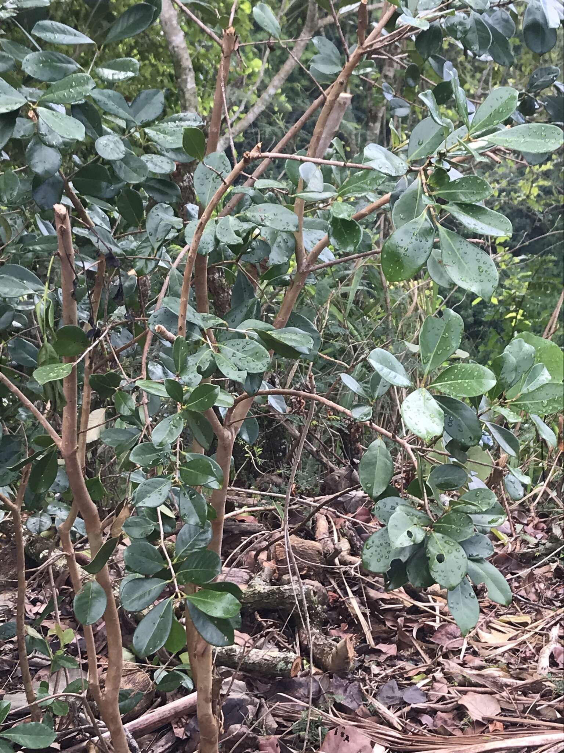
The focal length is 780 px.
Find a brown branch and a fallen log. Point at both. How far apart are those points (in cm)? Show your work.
Brown branch: at (201, 232), depth ≈ 100.5 cm
Fallen log: at (259, 661), depth ≈ 170.0 cm
Offset across the image ≈ 80.4 cm
Depth offset = 170.0 − 100.5 = 69.5 cm
Total distance = √(offset across the image² + depth offset²) = √(80.4² + 69.5²) = 106.3 cm
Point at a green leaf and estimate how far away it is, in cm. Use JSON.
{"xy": [468, 264], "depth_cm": 86.5}
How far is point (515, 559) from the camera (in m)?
2.40
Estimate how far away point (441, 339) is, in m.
0.97
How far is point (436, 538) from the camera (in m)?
0.96
